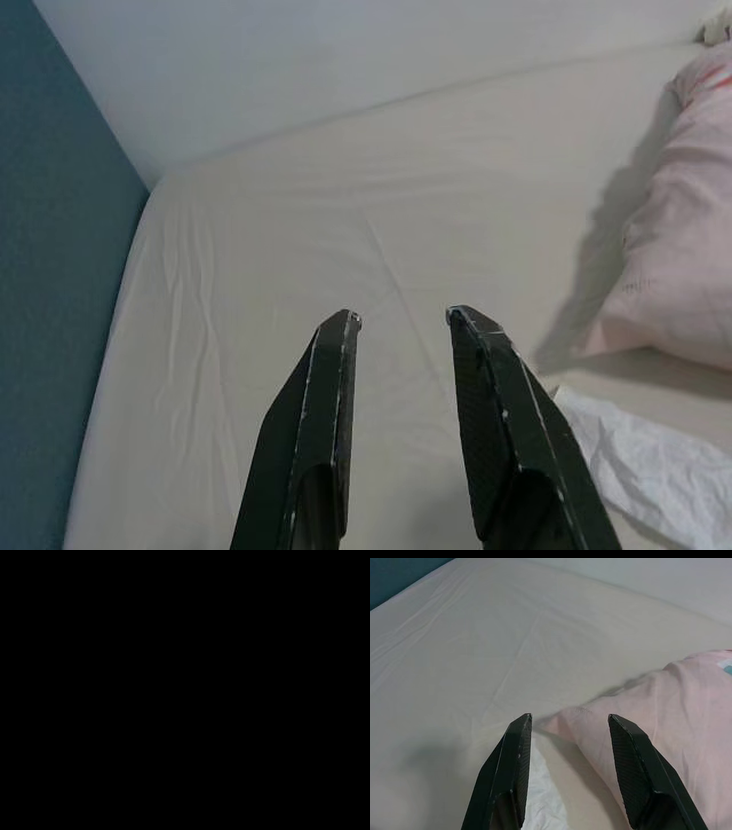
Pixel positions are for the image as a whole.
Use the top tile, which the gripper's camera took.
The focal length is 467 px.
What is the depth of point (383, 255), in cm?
62.5
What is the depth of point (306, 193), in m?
0.76
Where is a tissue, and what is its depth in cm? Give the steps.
Location: (641, 464)
Opposite edges: (622, 514), (659, 425)
Apparent size = √((659 - 622)² + (514 - 425)²) = 96 px
True size ≈ 8.1 cm
Distance = focal length · true size / apparent size = 467 · 8.1 / 96 = 39.4 cm
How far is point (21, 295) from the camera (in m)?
0.48
